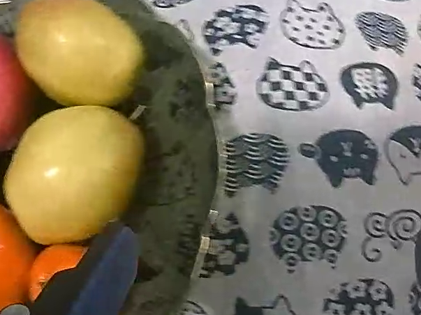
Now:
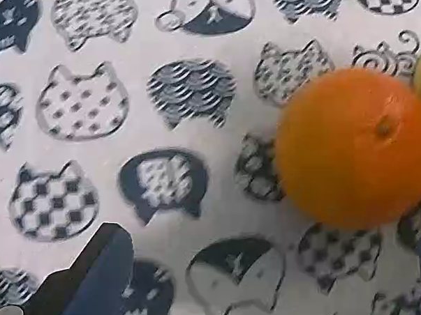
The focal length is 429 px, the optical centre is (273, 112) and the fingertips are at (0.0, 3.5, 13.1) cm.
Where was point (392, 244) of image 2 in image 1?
out of view
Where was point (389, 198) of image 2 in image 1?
out of view
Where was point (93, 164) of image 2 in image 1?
[321, 65]
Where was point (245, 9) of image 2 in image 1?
out of view
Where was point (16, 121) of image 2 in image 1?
[262, 30]
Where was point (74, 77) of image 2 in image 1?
[303, 8]
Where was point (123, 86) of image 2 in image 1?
[338, 20]
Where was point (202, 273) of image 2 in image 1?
[395, 147]
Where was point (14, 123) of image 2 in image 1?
[260, 31]
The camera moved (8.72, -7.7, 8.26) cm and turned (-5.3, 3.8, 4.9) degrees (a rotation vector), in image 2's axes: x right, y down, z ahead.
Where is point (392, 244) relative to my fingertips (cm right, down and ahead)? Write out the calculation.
Match in image 1: out of view, so can't triangulate
Depth ≈ 19.4 cm
Right of the camera ≈ 5.7 cm
Down from the camera ≈ 6.4 cm
From the fingertips = (right, down, depth) - fingertips = (5.7, 6.4, 19.4) - (0.0, 3.5, 13.1) = (5.7, 2.9, 6.3) cm
Is that point where the fingertips would close? no
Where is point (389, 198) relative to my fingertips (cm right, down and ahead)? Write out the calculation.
Match in image 1: out of view, so can't triangulate
Depth ≈ 15.5 cm
Right of the camera ≈ 4.4 cm
Down from the camera ≈ 3.2 cm
From the fingertips = (right, down, depth) - fingertips = (4.4, 3.2, 15.5) - (0.0, 3.5, 13.1) = (4.4, -0.3, 2.4) cm
Is that point where the fingertips would close? no
